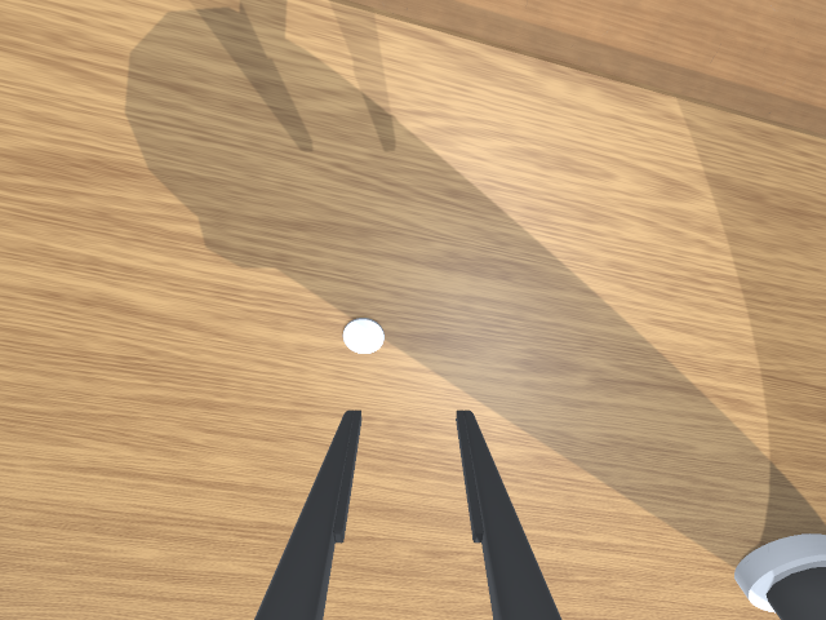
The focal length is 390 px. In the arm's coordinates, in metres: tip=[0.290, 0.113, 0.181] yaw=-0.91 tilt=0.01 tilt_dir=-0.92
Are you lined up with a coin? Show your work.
Coin: pixel (363, 336)
Where the gripper would land: (406, 285)
Gap right in the image ~ -0.025 m
Gap up in the image ~ -0.032 m
Image right, in the arm's axes = (cos(yaw), sin(yaw)) = (cos(-0.91), sin(-0.91)) = (0.614, -0.790)
Image up, in the arm's axes = (-sin(yaw), cos(yaw)) = (0.790, 0.614)
Move = gap right * image right + gap up * image up = -0.025 * (0.614, -0.790) + (-0.032) * (0.790, 0.614) = (-0.041, 0.000) m
New position = tip + move = (0.290, 0.113) + (-0.041, 0.000) = (0.249, 0.113) m
Distance to move = sqrt((-0.041)**2 + 0.000**2) = 0.041 m
Lined up (within 0.02 m)? 0.041 >= 0.02, so no
